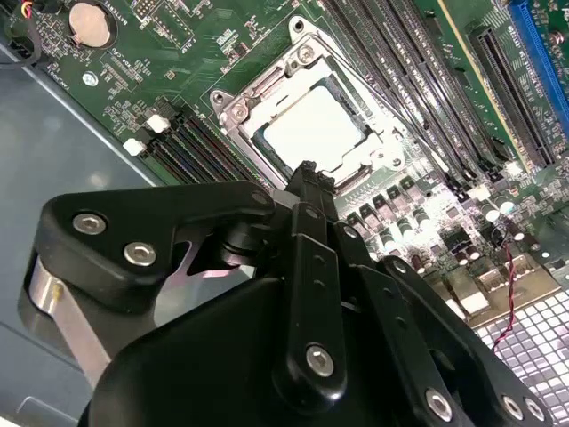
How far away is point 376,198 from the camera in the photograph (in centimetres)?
22.2

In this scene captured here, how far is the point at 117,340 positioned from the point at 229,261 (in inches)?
1.82

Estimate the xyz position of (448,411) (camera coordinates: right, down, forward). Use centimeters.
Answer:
(3.0, 3.6, 6.3)

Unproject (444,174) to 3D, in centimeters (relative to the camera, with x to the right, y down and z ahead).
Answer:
(9.6, -2.2, 20.9)

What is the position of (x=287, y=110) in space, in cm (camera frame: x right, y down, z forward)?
(0.2, -5.4, 18.8)

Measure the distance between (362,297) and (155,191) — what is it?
60 millimetres

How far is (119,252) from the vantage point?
0.07m

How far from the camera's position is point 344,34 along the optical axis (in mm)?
174

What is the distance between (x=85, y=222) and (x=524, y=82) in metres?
0.22

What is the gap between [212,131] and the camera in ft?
0.66

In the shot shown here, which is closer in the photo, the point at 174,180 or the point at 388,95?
the point at 388,95

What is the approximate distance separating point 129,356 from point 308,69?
160mm

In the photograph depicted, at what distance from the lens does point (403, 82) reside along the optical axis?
185mm

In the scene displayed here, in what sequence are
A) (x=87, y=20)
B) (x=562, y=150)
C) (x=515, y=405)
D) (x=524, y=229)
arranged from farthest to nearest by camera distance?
1. (x=524, y=229)
2. (x=562, y=150)
3. (x=87, y=20)
4. (x=515, y=405)

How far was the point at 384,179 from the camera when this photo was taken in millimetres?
216

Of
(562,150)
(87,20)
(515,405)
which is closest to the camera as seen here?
(515,405)

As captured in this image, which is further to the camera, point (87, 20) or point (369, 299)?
point (87, 20)

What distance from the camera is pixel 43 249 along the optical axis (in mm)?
70

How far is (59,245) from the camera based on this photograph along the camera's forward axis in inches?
2.67

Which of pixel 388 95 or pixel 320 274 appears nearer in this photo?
pixel 320 274

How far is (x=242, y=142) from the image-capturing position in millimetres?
204

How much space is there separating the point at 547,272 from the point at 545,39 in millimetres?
140

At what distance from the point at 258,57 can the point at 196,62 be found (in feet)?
0.11
